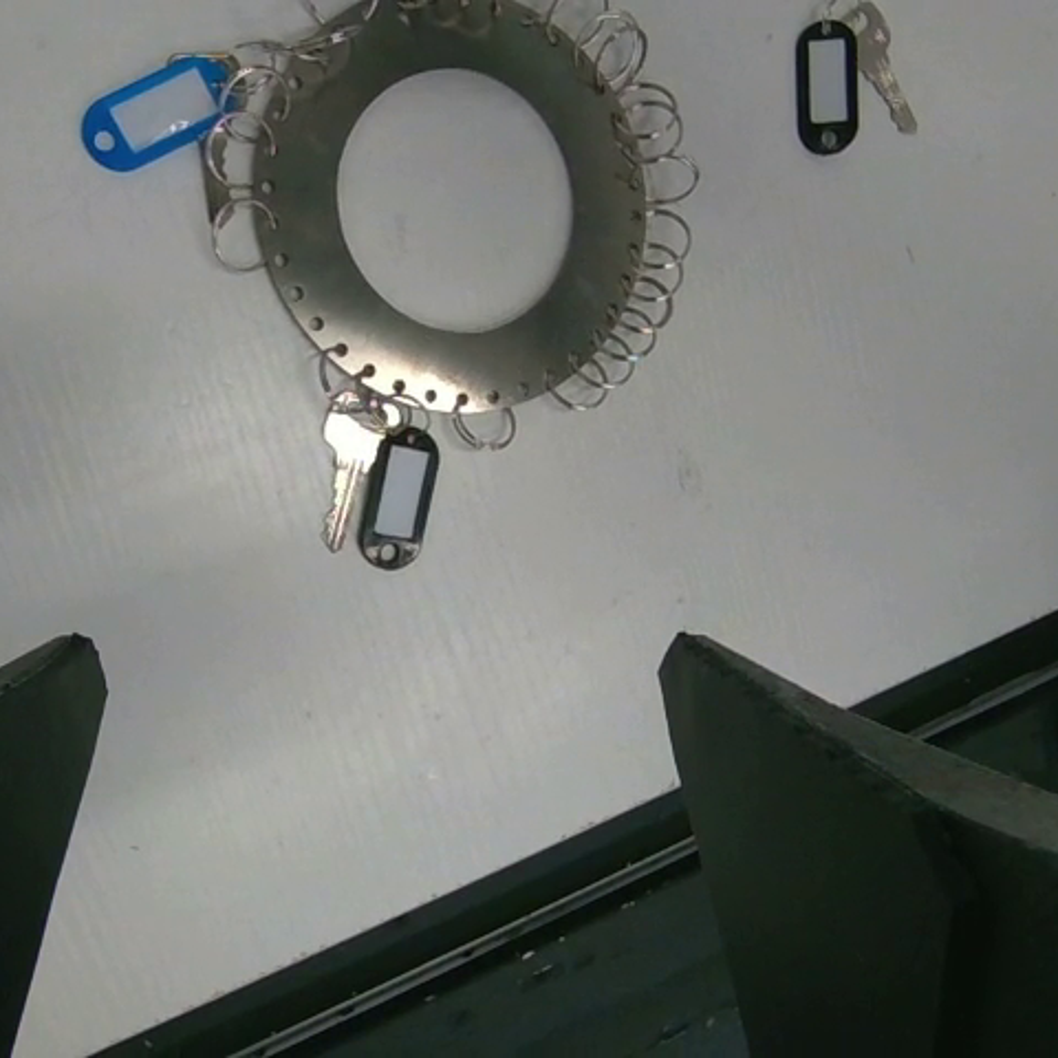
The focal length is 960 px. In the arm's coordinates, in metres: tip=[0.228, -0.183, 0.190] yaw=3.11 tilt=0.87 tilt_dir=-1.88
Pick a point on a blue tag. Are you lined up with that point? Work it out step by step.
Blue tag: pixel (159, 111)
Spot straight below the gripper: (230, 569)
Error right in the image ≈ -0.022 m
Error up in the image ≈ 0.141 m
Image right, in the arm's axes = (cos(yaw), sin(yaw)) = (cos(3.11), sin(3.11)) = (-1.000, 0.032)
Image up, in the arm's axes = (-sin(yaw), cos(yaw)) = (-0.032, -1.000)
Move = error right × image right + error up × image up = -0.022 × (-1.000, 0.032) + 0.141 × (-0.032, -1.000) = (0.017, -0.142) m
New position = tip + move = (0.228, -0.183) + (0.017, -0.142) = (0.245, -0.325) m
Length of the move = √(0.017² + (-0.142)²) = 0.143 m
Lined up (within 0.02 m)? 0.143 ≥ 0.02, so no
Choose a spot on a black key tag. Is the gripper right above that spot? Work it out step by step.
Black key tag: pixel (393, 527)
Spot straight below the gripper: (230, 569)
Error right in the image ≈ 0.055 m
Error up in the image ≈ 0.014 m
Image right, in the arm's axes = (cos(yaw), sin(yaw)) = (cos(3.11), sin(3.11)) = (-1.000, 0.032)
Image up, in the arm's axes = (-sin(yaw), cos(yaw)) = (-0.032, -1.000)
Move = error right × image right + error up × image up = 0.055 × (-1.000, 0.032) + 0.014 × (-0.032, -1.000) = (-0.055, -0.012) m
New position = tip + move = (0.228, -0.183) + (-0.055, -0.012) = (0.173, -0.195) m
Length of the move = √((-0.055)² + (-0.012)²) = 0.056 m
Lined up (within 0.02 m)? 0.056 ≥ 0.02, so no
